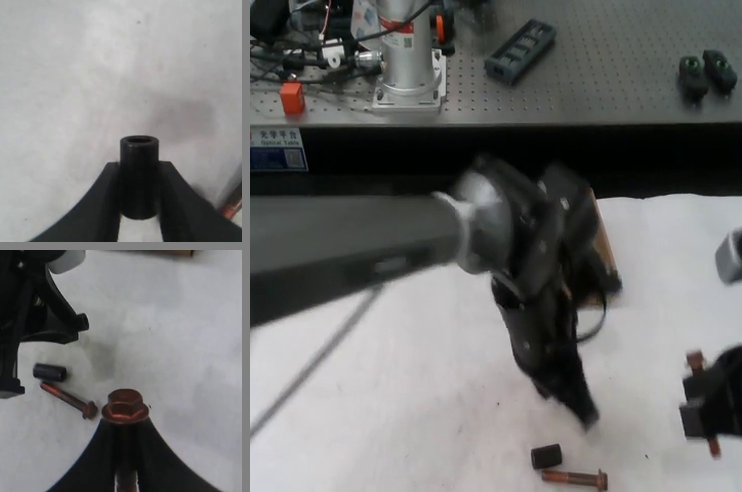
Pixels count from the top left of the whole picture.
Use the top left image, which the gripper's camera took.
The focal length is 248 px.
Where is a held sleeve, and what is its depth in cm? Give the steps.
Position in the image: (140, 176)
Opposite edges: (139, 136), (139, 219)
Size in the image = 219 - 136 = 83 px
Physical size ≈ 3.8 cm
Depth = focal length × physical size / size in the image = 248 × 3.8 / 83 = 11.4 cm
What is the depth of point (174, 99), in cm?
21.0
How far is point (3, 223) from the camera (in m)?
0.191
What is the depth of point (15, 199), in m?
0.193
